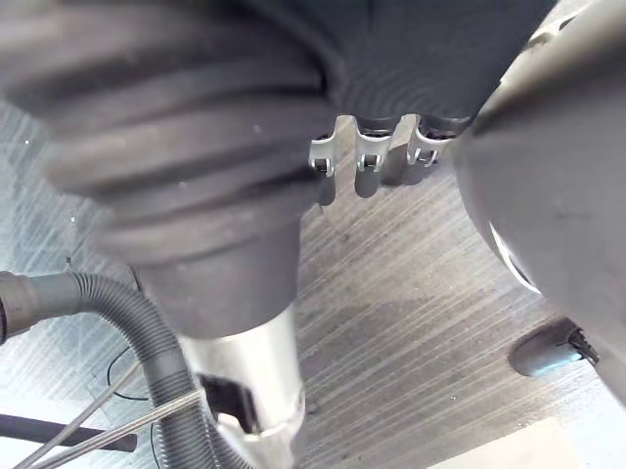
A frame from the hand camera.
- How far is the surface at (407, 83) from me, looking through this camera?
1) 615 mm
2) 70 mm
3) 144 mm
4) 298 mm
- 2
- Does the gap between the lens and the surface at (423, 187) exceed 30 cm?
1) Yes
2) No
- 1
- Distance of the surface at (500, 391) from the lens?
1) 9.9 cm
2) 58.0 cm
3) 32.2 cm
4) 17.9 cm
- 2
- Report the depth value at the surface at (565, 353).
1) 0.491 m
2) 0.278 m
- 1
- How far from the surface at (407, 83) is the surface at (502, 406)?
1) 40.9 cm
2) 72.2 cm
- 2
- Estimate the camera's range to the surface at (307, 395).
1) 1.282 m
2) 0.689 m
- 2
